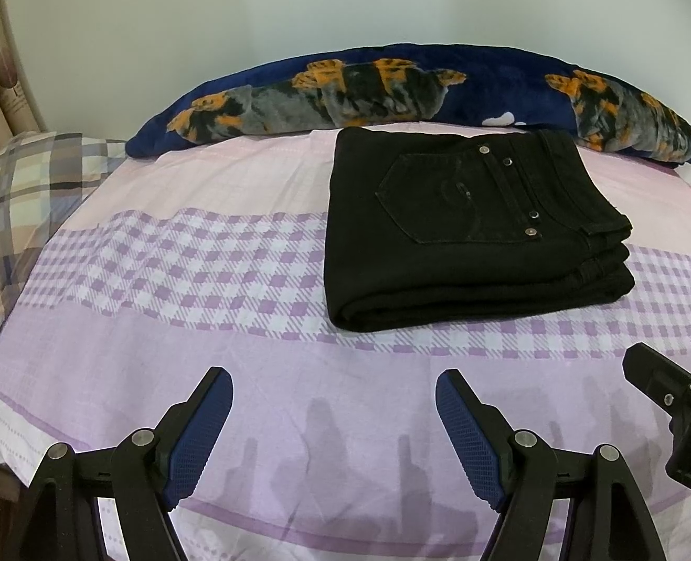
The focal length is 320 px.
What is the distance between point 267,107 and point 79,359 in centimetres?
40.1

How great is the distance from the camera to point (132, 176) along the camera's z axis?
423 mm

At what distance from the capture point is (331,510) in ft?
0.503

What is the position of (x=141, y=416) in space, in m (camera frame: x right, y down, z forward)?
(-0.149, 0.100, 0.188)

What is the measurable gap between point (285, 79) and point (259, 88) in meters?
0.042

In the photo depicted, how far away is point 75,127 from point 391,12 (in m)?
0.798

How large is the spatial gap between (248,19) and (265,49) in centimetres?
7.0

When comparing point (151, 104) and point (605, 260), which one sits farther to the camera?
point (151, 104)

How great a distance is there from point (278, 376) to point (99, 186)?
1.609ft

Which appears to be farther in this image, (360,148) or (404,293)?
(360,148)

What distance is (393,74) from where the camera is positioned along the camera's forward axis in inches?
14.85

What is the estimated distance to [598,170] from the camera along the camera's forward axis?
1.182 ft

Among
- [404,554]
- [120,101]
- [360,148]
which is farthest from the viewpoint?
[120,101]

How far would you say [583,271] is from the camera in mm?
215

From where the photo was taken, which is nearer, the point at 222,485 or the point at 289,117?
the point at 222,485

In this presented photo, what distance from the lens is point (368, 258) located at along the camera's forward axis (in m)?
0.252

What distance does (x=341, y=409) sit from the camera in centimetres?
20.4

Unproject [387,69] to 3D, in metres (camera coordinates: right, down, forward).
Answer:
(0.061, -0.292, 0.377)

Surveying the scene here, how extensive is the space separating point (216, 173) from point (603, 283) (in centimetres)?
45.5

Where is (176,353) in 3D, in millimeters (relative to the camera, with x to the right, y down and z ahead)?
(-134, 58, 227)

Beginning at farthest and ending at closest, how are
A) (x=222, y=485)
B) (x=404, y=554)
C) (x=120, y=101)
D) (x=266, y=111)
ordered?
(x=120, y=101)
(x=266, y=111)
(x=222, y=485)
(x=404, y=554)

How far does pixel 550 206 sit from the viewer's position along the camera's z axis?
24.7 centimetres

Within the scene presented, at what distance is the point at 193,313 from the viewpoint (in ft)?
0.840
